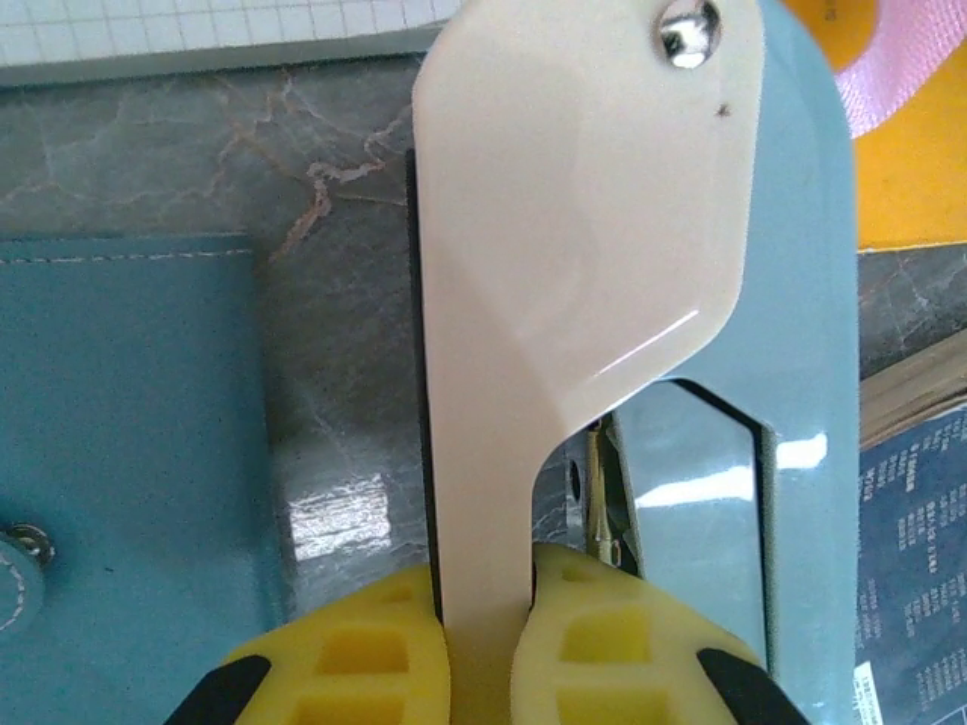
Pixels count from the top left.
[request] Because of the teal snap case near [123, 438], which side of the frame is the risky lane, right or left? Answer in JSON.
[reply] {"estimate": "left"}
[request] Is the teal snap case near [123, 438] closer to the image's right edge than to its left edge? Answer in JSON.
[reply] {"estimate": "no"}
